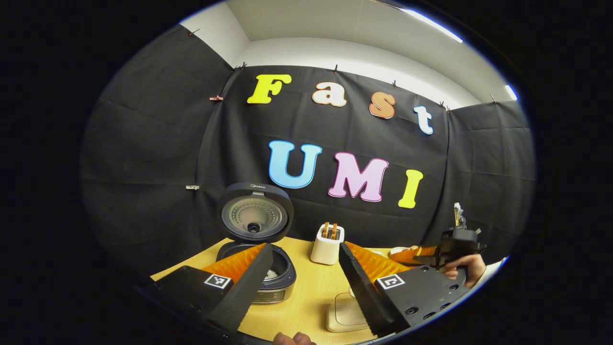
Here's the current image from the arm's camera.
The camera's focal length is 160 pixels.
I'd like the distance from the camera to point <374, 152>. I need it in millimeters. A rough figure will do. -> Approximately 931mm
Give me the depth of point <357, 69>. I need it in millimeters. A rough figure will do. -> Approximately 976mm
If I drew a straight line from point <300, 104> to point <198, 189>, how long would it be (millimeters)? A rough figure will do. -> Approximately 979mm
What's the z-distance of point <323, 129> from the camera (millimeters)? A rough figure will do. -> Approximately 958mm
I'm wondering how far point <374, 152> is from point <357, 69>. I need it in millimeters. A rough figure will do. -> Approximately 860mm
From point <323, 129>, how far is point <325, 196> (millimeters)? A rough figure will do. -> Approximately 484mm
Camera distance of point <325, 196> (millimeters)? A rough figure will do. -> Approximately 950mm
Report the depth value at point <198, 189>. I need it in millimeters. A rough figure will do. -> Approximately 882mm
